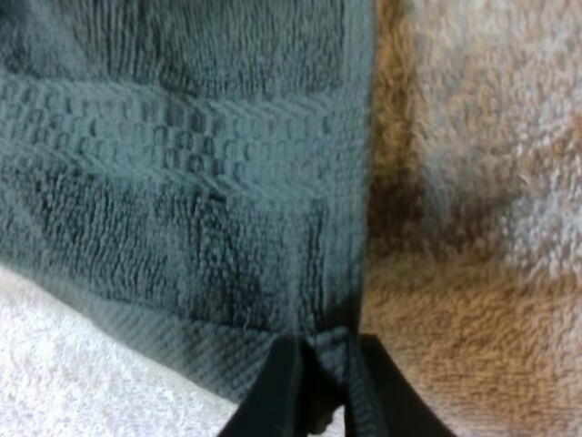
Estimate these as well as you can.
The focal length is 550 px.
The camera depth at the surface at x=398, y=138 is 6in.
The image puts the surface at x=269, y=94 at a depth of 5in.
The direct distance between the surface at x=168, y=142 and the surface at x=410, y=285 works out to 3in.
